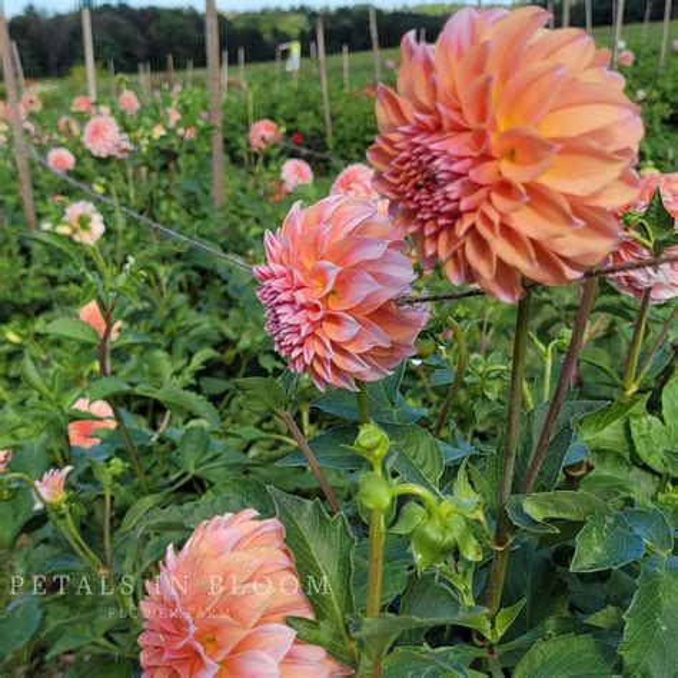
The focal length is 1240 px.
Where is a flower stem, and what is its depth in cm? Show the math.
Pixel: (509, 455)
Endpoints: (492, 618), (527, 292)
Apparent size = √((527 − 492)² + (618 − 292)²) = 328 px
Physical size ≈ 22.1 cm
Distance = focal length × physical size / apparent size = 1240 × 22.1 / 328 = 83.5 cm
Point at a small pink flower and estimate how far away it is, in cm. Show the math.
Pixel: (339, 292)
Endpoints: (321, 200), (355, 388)
Apparent size = √((355 − 321)² + (388 − 200)²) = 191 px
Physical size ≈ 13.1 cm
Distance = focal length × physical size / apparent size = 1240 × 13.1 / 191 = 85.0 cm
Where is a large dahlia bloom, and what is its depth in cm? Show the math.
Pixel: (508, 150)
Endpoints: (474, 10), (539, 282)
Apparent size = √((539 − 474)² + (282 − 10)²) = 280 px
Physical size ≈ 16.0 cm
Distance = focal length × physical size / apparent size = 1240 × 16.0 / 280 = 70.9 cm
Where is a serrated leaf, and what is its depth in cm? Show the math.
Pixel: (321, 561)
Endpoints: (298, 497), (352, 655)
Apparent size = √((352 − 298)² + (655 − 497)²) = 167 px
Physical size ≈ 11.5 cm
Distance = focal length × physical size / apparent size = 1240 × 11.5 / 167 = 85.4 cm
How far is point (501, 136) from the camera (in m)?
0.71
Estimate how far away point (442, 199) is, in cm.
71.4
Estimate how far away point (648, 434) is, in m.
1.18
